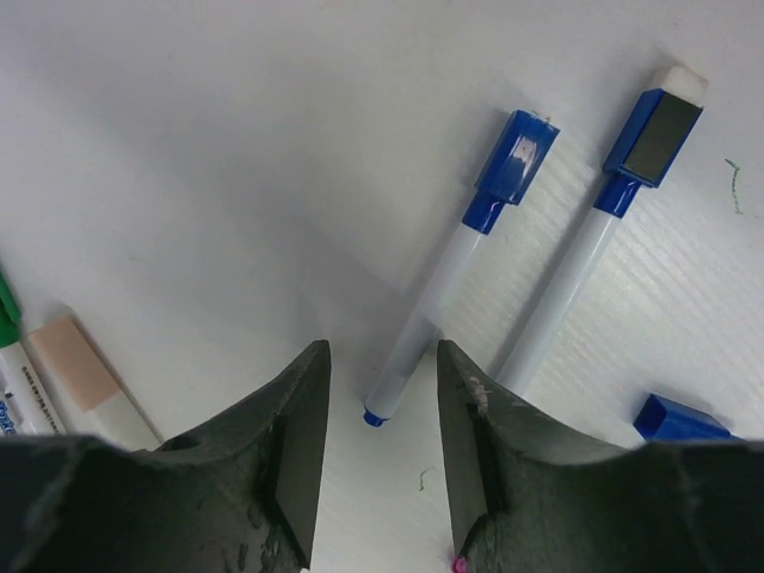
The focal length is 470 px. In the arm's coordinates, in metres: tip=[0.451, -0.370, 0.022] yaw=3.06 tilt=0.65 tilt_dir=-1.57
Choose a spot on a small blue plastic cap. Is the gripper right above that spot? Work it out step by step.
Small blue plastic cap: at (664, 418)
Going straight down, the gripper lands at: (382, 343)
Error right in the picture ≈ 0.089 m
Error up in the picture ≈ -0.021 m
Picture right, in the arm's axes = (cos(yaw), sin(yaw)) = (cos(3.06), sin(3.06)) = (-0.997, 0.082)
Picture up, in the arm's axes = (-sin(yaw), cos(yaw)) = (-0.082, -0.997)
Move = error right × picture right + error up × picture up = 0.089 × (-0.997, 0.082) + (-0.021) × (-0.082, -0.997) = (-0.087, 0.028) m
Goal = tip + move = (0.451, -0.370) + (-0.087, 0.028) = (0.364, -0.342) m
Length of the move = √((-0.087)² + 0.028²) = 0.091 m
Lined up (within 0.02 m)? 0.091 ≥ 0.02, so no
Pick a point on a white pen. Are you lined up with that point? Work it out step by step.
White pen: at (523, 143)
Going straight down, the gripper lands at: (382, 343)
Error right in the picture ≈ 0.038 m
Error up in the picture ≈ 0.061 m
Picture right, in the arm's axes = (cos(yaw), sin(yaw)) = (cos(3.06), sin(3.06)) = (-0.997, 0.082)
Picture up, in the arm's axes = (-sin(yaw), cos(yaw)) = (-0.082, -0.997)
Move = error right × picture right + error up × picture up = 0.038 × (-0.997, 0.082) + 0.061 × (-0.082, -0.997) = (-0.043, -0.058) m
Goal = tip + move = (0.451, -0.370) + (-0.043, -0.058) = (0.408, -0.428) m
Length of the move = √((-0.043)² + (-0.058)²) = 0.072 m
Lined up (within 0.02 m)? 0.072 ≥ 0.02, so no
